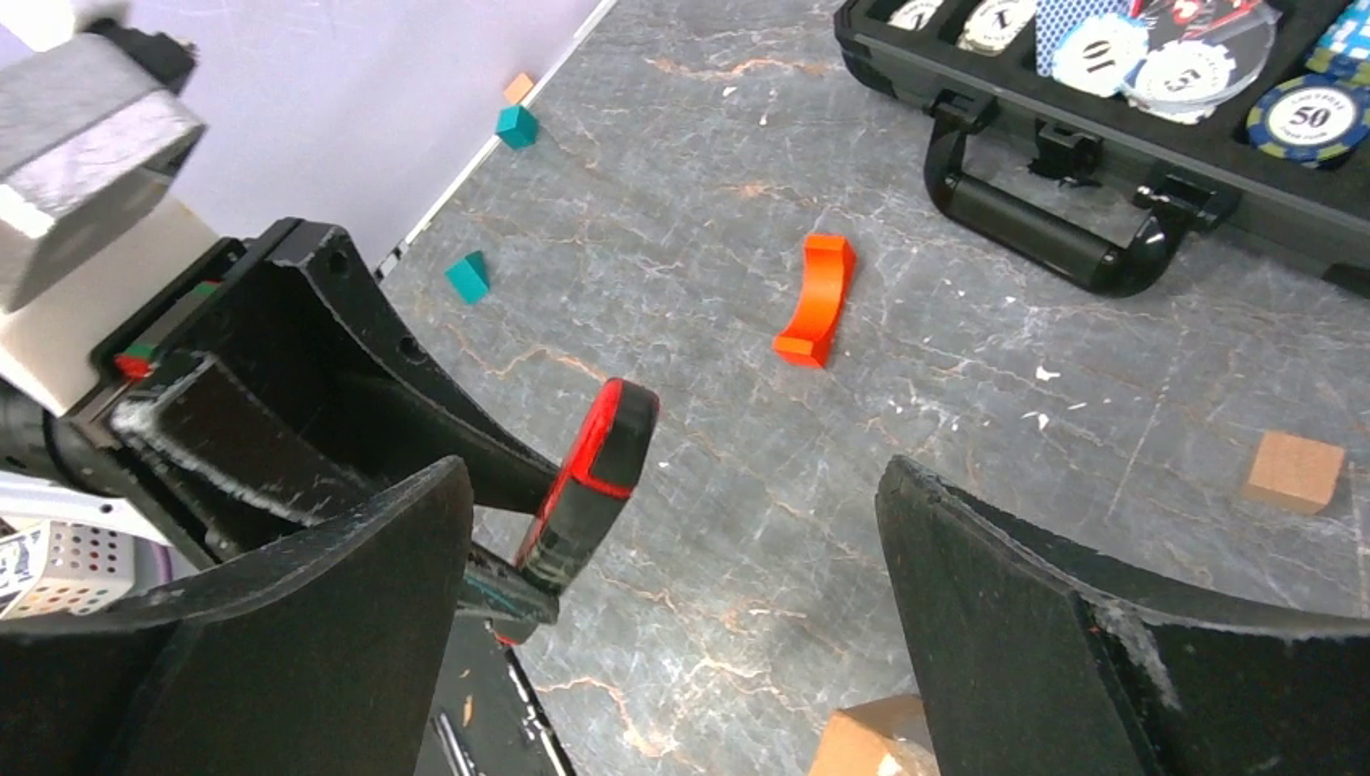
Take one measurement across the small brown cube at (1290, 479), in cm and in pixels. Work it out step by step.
Actual size: about 2.9 cm
Opposite edges: (1283, 506), (1303, 438)
Size in pixels = sqrt((1303 - 1283)^2 + (506 - 438)^2) = 71 px
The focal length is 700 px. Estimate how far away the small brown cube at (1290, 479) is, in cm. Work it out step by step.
Distance from the camera = focal length * actual size / size in pixels = 700 * 2.9 / 71 = 28.6 cm
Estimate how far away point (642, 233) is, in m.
0.525
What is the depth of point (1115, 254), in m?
0.336
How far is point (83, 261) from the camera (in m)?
0.151
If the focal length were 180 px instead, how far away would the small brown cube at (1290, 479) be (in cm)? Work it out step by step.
Distance from the camera = focal length * actual size / size in pixels = 180 * 2.9 / 71 = 7.4 cm
